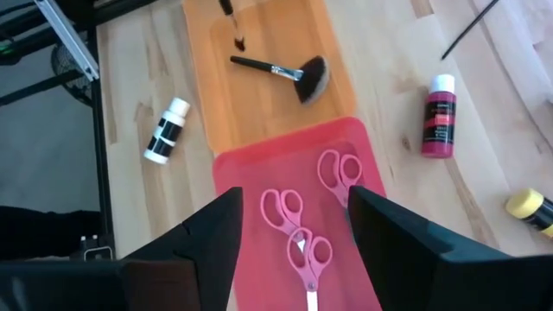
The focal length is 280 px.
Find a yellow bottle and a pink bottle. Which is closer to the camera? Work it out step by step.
Yellow bottle: pixel (529, 206), depth: about 29.0 cm
Pink bottle: pixel (440, 117), depth: about 32.5 cm
Depths: 29.0 < 32.5
Answer: yellow bottle
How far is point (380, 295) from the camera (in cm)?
8.4
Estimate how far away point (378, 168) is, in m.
0.362
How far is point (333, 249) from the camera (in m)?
0.355
